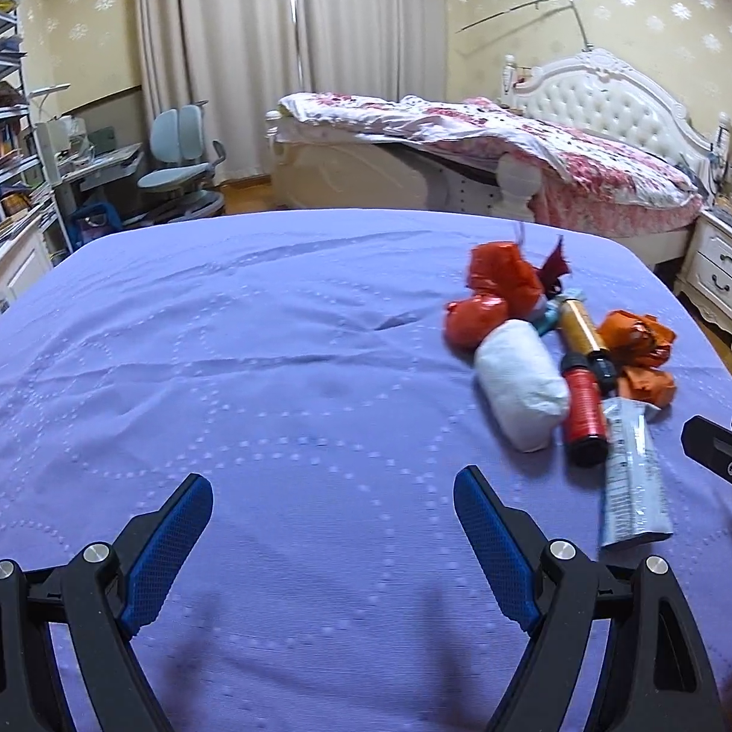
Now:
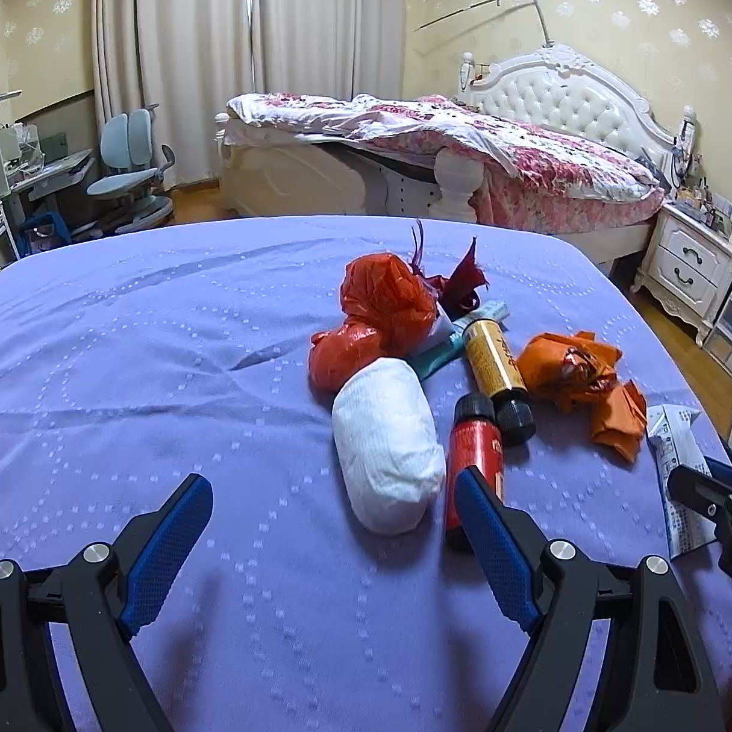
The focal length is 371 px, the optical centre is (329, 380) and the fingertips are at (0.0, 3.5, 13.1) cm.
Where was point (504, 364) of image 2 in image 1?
[591, 332]
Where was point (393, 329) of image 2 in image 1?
[513, 300]
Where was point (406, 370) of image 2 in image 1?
[531, 328]
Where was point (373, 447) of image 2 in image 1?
[524, 377]
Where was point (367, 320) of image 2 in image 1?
[495, 292]
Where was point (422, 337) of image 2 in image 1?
[531, 309]
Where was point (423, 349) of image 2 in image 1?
[531, 319]
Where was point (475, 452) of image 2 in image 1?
[582, 390]
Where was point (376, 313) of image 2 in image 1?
[501, 287]
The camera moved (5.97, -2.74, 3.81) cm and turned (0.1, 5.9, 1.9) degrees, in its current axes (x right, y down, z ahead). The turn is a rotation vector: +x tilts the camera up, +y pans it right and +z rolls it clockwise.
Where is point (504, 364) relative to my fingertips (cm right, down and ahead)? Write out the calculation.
Same point in image 1: (591, 332)
Lens distortion: too large to triangulate
Depth by eye: about 17.2 cm
Right of the camera: about 8.8 cm
Down from the camera: about -0.8 cm
From the fingertips = (right, down, depth) - fingertips = (8.8, -0.8, 17.2) - (0.0, 3.5, 13.1) = (8.8, -4.3, 4.1) cm
Would closing now pinch that exact spot? no
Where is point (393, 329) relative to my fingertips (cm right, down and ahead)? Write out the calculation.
Same point in image 1: (513, 300)
Lens distortion: too large to triangulate
Depth by eye: about 17.8 cm
Right of the camera = (x - centre x) * depth / focal length = (393 - 329) * 17.8 / 371 = 3.1 cm
Down from the camera = (y - centre y) * depth / focal length = (329 - 380) * 17.8 / 371 = -2.4 cm
From the fingertips = (right, down, depth) - fingertips = (3.1, -2.4, 17.8) - (0.0, 3.5, 13.1) = (3.1, -5.9, 4.7) cm
Would closing now pinch that exact spot? no
